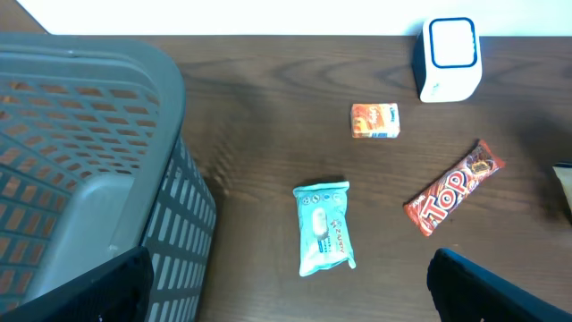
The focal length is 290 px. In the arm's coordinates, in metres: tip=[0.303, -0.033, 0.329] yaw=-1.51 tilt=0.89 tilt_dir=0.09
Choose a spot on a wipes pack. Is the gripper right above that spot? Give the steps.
Wipes pack: at (326, 250)
Spot straight below the gripper: (294, 289)
Offset right in the image ≈ 0.044 m
Offset up in the image ≈ 0.047 m
Image right, in the arm's axes = (cos(yaw), sin(yaw)) = (cos(-1.51), sin(-1.51)) = (0.061, -0.998)
Image up, in the arm's axes = (-sin(yaw), cos(yaw)) = (0.998, 0.061)
Move = offset right * image right + offset up * image up = 0.044 * (0.061, -0.998) + 0.047 * (0.998, 0.061) = (0.050, -0.041) m
New position = tip + move = (0.303, -0.033) + (0.050, -0.041) = (0.353, -0.074) m
Length of the move = sqrt(0.050^2 + (-0.041)^2) = 0.065 m
Lined up (within 0.02 m)? 0.065 >= 0.02, so no
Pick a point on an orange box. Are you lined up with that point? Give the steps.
Orange box: at (374, 116)
Spot straight below the gripper: (294, 289)
Offset right in the image ≈ 0.132 m
Offset up in the image ≈ 0.259 m
Image right, in the arm's axes = (cos(yaw), sin(yaw)) = (cos(-1.51), sin(-1.51)) = (0.061, -0.998)
Image up, in the arm's axes = (-sin(yaw), cos(yaw)) = (0.998, 0.061)
Move = offset right * image right + offset up * image up = 0.132 * (0.061, -0.998) + 0.259 * (0.998, 0.061) = (0.267, -0.116) m
New position = tip + move = (0.303, -0.033) + (0.267, -0.116) = (0.570, -0.149) m
Length of the move = sqrt(0.267^2 + (-0.116)^2) = 0.291 m
Lined up (within 0.02 m)? 0.291 >= 0.02, so no
